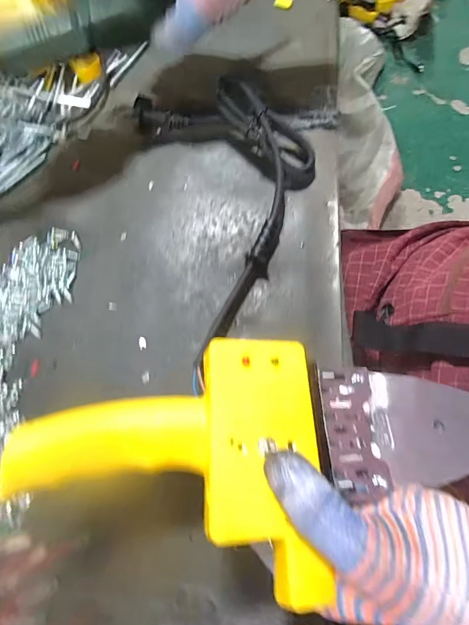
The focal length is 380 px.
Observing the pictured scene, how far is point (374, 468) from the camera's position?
22.9 centimetres

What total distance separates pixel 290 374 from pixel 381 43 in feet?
4.83

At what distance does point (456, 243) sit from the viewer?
1.301 ft

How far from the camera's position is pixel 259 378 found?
0.22m

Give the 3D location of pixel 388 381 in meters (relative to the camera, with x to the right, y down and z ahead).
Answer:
(0.105, 0.046, 0.258)

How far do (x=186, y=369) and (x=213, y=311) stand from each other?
48 millimetres

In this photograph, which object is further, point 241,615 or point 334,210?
point 334,210

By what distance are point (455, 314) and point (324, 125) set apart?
205 mm

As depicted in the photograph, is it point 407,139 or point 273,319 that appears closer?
point 273,319

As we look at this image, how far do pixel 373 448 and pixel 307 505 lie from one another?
0.256ft

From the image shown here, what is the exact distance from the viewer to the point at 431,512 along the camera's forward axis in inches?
7.83

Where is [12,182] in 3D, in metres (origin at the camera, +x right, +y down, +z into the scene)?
(-0.196, -0.116, 0.342)

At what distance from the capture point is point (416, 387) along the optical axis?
260 millimetres

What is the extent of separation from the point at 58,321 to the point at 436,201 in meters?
1.18

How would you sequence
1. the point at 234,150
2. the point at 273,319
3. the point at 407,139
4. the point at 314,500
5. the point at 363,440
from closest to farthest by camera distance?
the point at 314,500
the point at 363,440
the point at 273,319
the point at 234,150
the point at 407,139

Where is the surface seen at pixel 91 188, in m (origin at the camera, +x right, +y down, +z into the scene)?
(-0.126, -0.112, 0.340)

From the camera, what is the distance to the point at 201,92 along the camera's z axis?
36.5cm

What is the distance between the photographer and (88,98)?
0.36 m

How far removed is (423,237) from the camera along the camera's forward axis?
0.45 m

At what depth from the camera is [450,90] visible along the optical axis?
1231 mm

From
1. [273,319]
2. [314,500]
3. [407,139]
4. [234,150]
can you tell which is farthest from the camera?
[407,139]

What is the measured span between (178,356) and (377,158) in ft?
3.44
